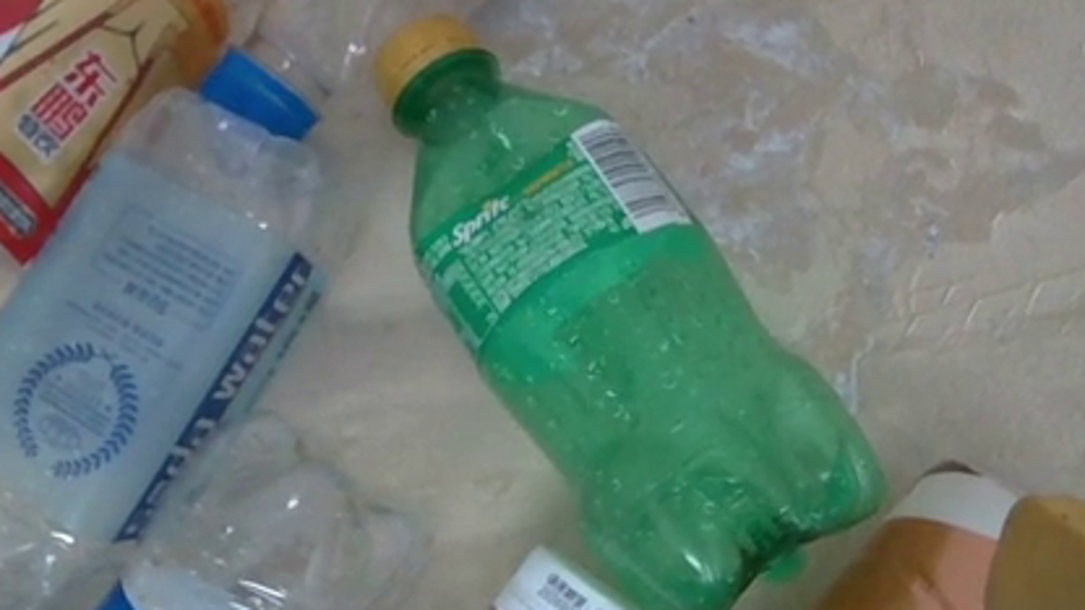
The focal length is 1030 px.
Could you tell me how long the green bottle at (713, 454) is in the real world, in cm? 15.6 centimeters.
